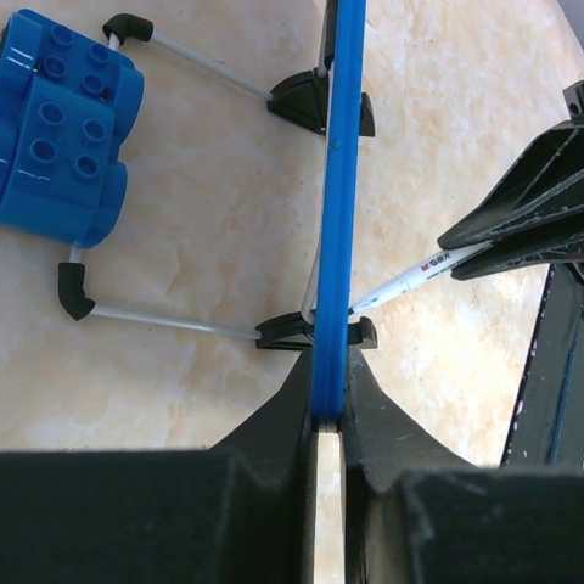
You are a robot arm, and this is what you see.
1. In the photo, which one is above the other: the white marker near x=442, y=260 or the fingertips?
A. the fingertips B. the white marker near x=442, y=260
B
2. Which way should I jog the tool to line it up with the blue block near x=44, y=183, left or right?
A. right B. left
B
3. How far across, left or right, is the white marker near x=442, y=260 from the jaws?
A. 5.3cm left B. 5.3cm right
B
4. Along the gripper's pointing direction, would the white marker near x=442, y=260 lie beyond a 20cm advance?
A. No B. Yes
A
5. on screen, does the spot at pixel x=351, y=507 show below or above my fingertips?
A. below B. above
A
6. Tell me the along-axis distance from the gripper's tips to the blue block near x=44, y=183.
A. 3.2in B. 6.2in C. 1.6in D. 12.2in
A
